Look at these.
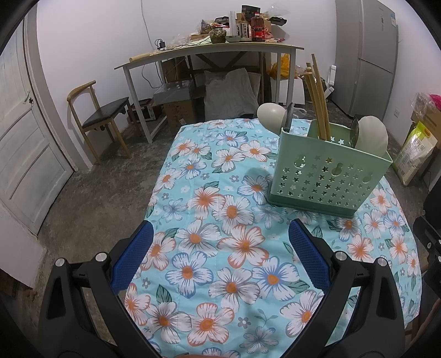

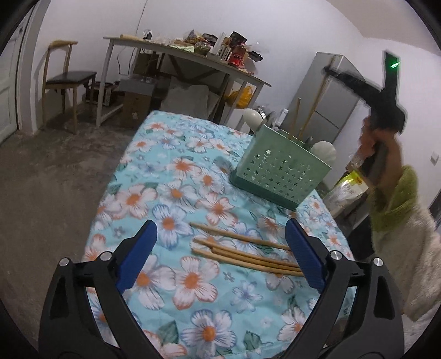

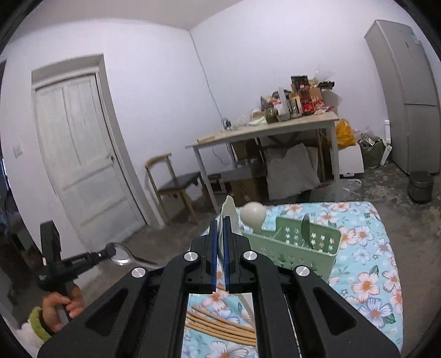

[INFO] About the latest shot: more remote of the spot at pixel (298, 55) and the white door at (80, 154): the spot at pixel (298, 55)
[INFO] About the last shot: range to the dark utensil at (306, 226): 242 millimetres
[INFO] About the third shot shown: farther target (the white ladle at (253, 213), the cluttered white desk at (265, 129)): the cluttered white desk
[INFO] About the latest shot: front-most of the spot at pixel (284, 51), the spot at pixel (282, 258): the spot at pixel (282, 258)
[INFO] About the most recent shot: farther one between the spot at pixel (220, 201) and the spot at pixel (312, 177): the spot at pixel (220, 201)
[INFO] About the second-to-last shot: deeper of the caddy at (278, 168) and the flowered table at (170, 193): the caddy
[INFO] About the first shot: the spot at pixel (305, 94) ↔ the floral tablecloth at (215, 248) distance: 2001 millimetres
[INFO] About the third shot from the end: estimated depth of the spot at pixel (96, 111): 1124 millimetres
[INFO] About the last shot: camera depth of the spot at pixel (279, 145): 1895 millimetres
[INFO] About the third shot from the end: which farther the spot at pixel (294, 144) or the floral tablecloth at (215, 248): the floral tablecloth at (215, 248)
